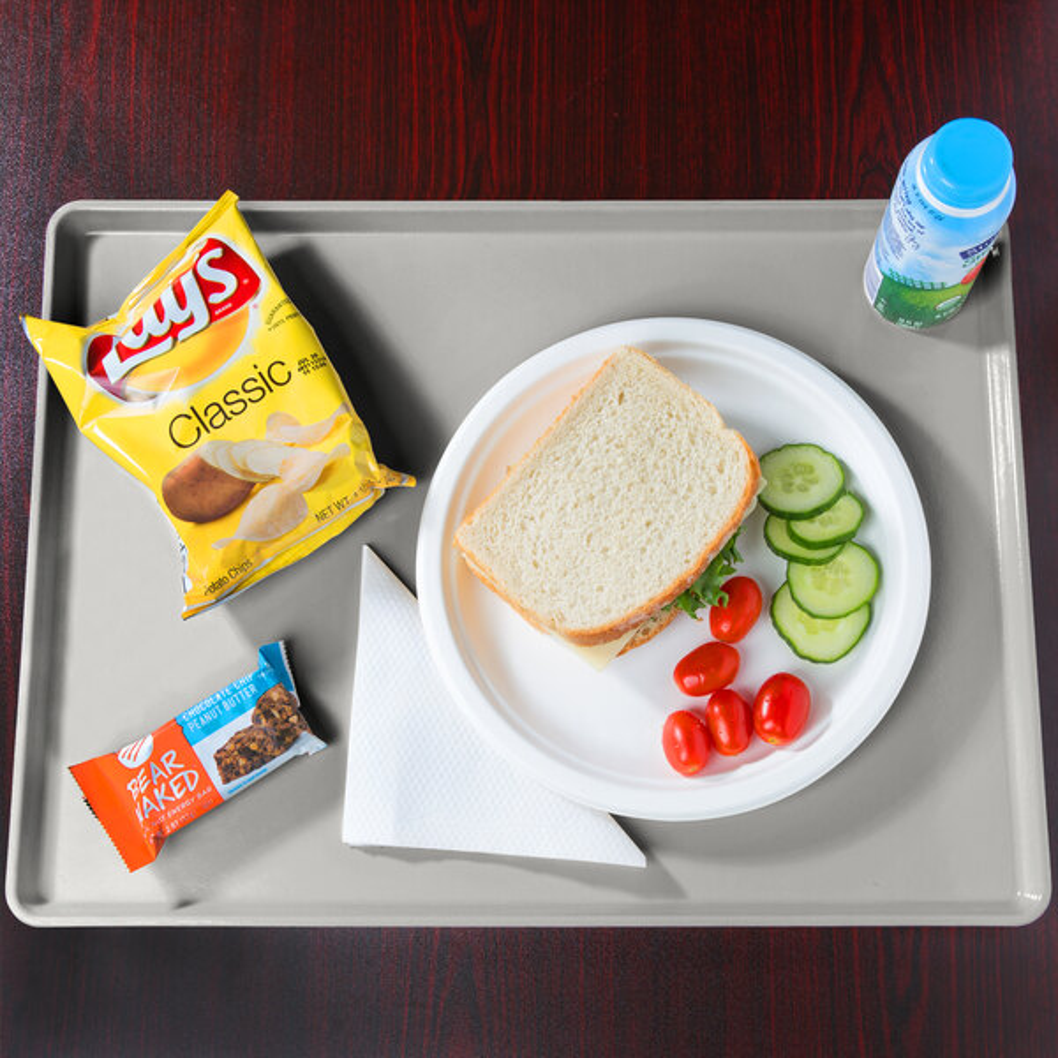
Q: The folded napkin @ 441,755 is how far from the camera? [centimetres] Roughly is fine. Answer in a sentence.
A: The camera is separated from the folded napkin @ 441,755 by 64 centimetres.
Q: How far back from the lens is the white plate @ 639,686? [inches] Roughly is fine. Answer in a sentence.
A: The estimated depth of the white plate @ 639,686 from the camera is 26 inches.
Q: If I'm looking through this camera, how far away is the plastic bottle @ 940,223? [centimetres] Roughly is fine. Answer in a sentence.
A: Measured from the camera, the plastic bottle @ 940,223 is 58 centimetres away.
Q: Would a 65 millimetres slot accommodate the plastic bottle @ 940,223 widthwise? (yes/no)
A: yes
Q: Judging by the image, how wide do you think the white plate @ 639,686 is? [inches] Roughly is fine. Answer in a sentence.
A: The span of the white plate @ 639,686 from edge to edge is 9 inches.
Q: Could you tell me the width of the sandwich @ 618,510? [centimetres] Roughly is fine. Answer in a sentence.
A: The breadth of the sandwich @ 618,510 is about 11 centimetres.
